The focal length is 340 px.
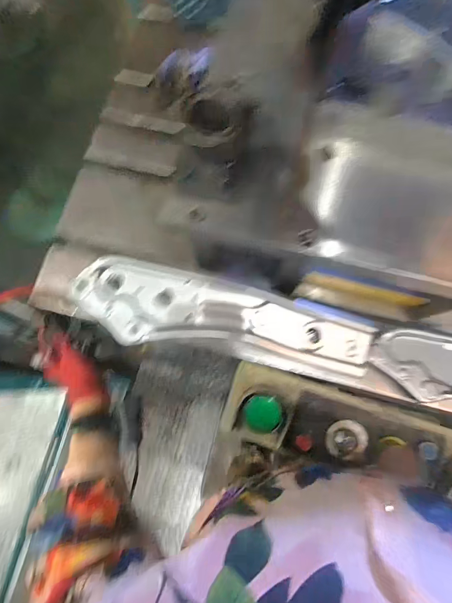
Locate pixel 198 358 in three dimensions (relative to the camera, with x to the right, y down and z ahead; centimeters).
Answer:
(-11.5, 24.1, 141.9)

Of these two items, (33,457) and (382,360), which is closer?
(382,360)

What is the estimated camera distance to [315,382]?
23.73 inches

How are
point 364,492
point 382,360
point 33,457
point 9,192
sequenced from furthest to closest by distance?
1. point 9,192
2. point 33,457
3. point 382,360
4. point 364,492

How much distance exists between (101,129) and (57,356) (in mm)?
491

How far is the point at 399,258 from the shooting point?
1.990 feet

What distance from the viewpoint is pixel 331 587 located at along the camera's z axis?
216 mm

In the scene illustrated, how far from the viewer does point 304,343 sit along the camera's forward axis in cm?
51.7

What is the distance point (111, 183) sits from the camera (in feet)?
2.210

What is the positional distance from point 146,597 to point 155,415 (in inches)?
47.43

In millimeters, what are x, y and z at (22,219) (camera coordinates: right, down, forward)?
(-1141, -459, 1878)

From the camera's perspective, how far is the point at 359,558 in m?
0.231

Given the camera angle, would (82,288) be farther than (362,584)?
Yes

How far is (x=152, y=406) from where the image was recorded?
137.6 cm

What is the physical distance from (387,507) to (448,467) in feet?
1.316

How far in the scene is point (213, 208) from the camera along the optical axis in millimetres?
419

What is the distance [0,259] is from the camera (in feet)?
5.964

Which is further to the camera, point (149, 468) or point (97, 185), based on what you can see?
point (149, 468)

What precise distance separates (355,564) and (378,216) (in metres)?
0.536

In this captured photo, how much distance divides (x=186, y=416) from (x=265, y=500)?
1.150 meters

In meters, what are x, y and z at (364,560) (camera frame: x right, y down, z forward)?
(0.094, 0.177, 0.230)

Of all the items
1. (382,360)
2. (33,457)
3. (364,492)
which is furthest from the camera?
(33,457)

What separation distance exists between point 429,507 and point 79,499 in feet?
1.169
